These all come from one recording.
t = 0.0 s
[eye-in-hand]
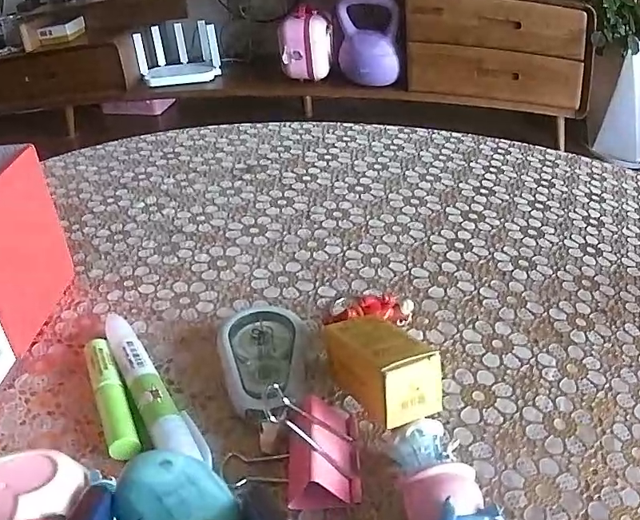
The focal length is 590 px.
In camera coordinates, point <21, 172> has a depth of 13.3in.
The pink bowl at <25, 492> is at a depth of 9.1in.
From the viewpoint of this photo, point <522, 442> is 11.3in away.
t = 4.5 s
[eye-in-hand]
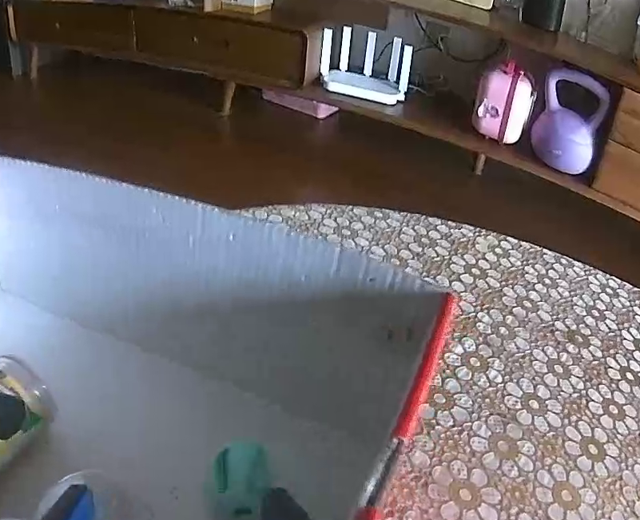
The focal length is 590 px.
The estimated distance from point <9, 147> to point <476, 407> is 66.9in.
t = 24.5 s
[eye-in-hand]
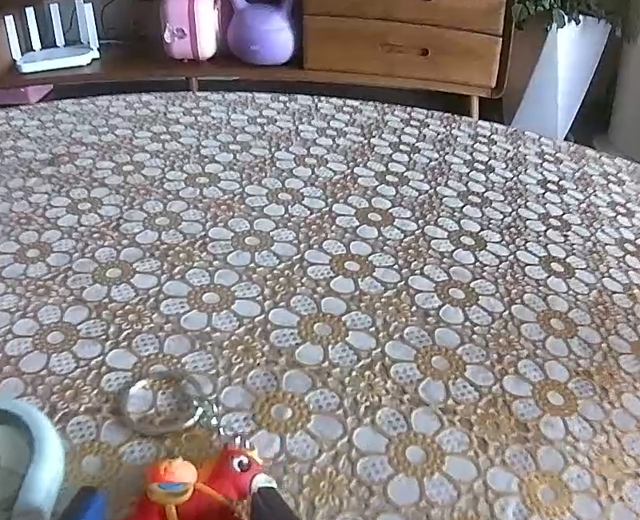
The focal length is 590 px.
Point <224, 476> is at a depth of 6.4in.
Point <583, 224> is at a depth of 12.9in.
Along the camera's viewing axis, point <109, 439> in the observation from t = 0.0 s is 10.7in out.
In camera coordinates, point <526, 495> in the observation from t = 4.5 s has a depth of 11.9in.
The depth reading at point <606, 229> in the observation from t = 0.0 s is 17.9in.
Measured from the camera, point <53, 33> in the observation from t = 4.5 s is 74.3in away.
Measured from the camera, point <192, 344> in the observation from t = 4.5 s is 12.7in away.
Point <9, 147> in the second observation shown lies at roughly 64.1in from the camera.
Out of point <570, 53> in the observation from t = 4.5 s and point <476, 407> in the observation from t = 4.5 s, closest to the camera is point <476, 407> in the observation from t = 4.5 s.
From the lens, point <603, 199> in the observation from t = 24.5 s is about 14.1in away.
